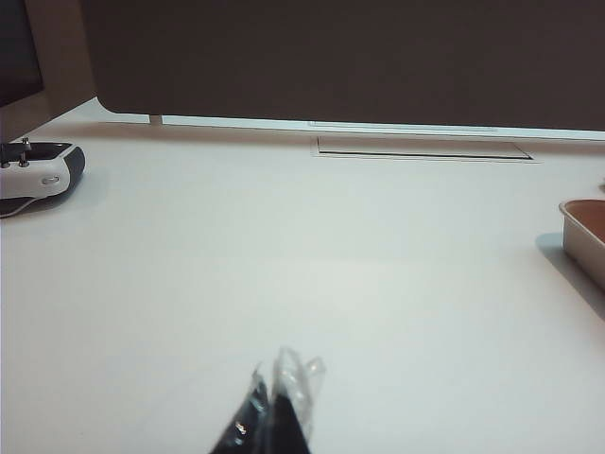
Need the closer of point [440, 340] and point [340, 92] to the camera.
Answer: Point [440, 340]
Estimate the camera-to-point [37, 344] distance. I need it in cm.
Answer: Around 31.8 cm
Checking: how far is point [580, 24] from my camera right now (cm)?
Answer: Around 74.5 cm
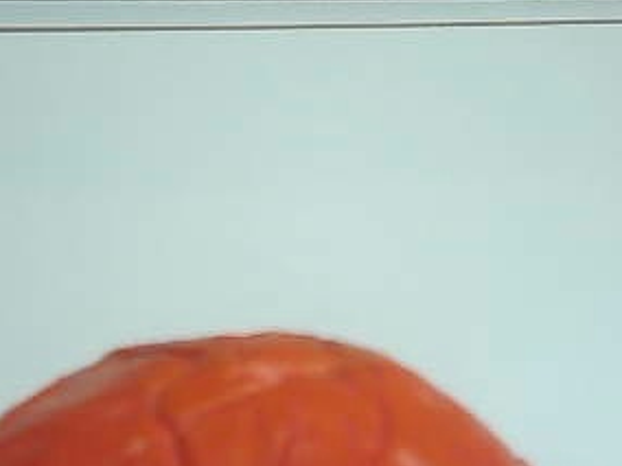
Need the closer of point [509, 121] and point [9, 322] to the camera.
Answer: Point [9, 322]
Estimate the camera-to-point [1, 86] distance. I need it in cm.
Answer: Around 23.9 cm
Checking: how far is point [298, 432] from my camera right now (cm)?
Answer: Around 8.4 cm
